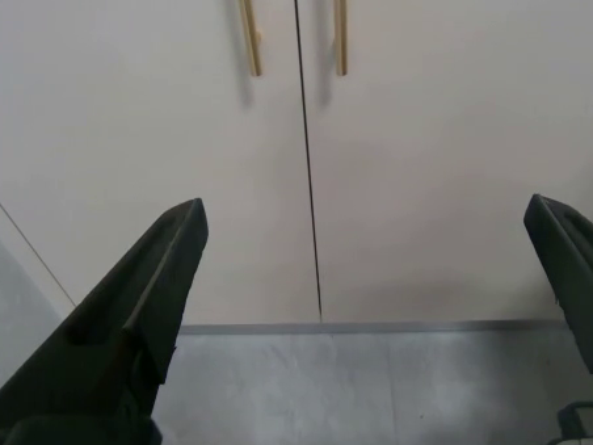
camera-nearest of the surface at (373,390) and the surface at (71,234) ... the surface at (71,234)
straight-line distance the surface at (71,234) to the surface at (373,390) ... 57 cm
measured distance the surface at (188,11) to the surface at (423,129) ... 27 cm
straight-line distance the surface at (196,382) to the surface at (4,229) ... 43 cm
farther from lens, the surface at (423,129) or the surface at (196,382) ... the surface at (196,382)
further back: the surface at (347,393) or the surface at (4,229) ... the surface at (347,393)
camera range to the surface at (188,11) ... 40 cm
